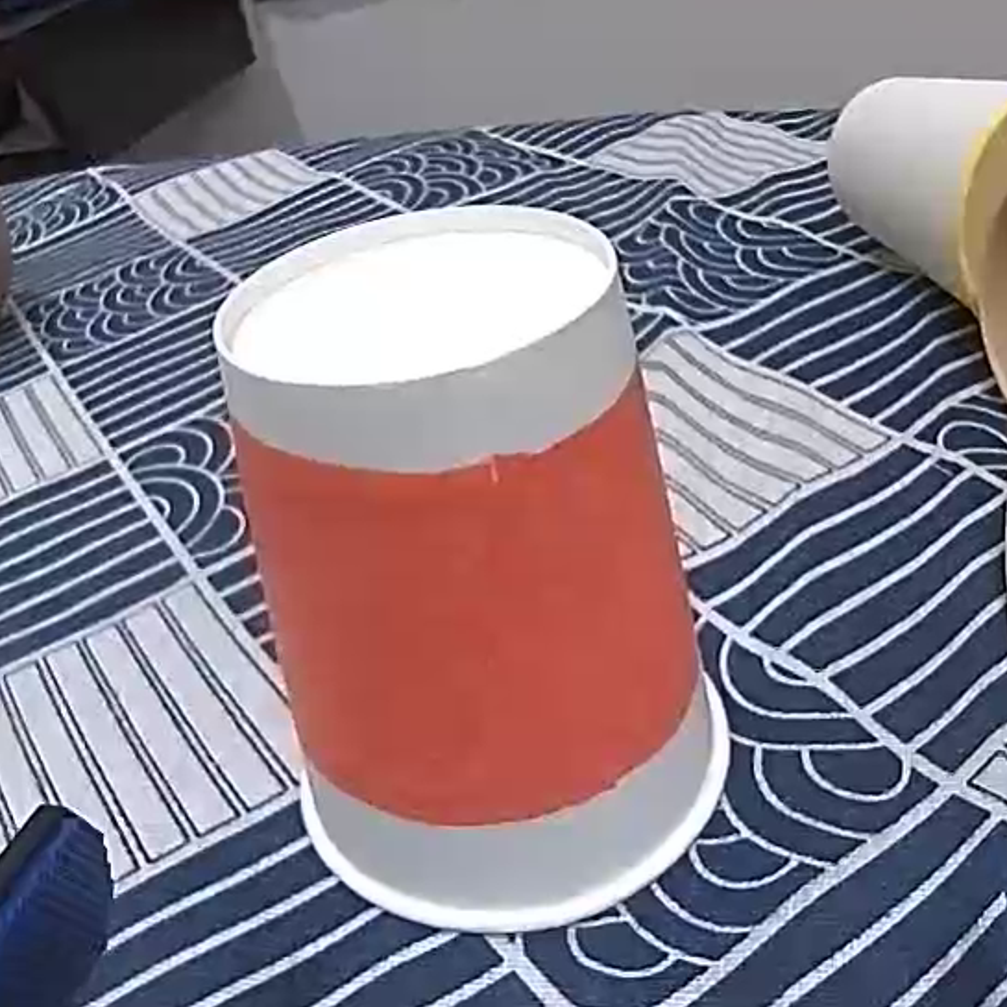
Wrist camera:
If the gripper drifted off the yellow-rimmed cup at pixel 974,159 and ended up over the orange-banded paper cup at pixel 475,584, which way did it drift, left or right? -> Left
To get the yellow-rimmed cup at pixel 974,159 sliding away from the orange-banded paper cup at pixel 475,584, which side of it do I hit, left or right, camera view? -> Left
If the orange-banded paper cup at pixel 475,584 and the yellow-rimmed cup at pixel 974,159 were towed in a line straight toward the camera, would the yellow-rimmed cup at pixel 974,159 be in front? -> No
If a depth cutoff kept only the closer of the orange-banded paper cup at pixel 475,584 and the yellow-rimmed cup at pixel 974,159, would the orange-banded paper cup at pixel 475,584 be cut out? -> No
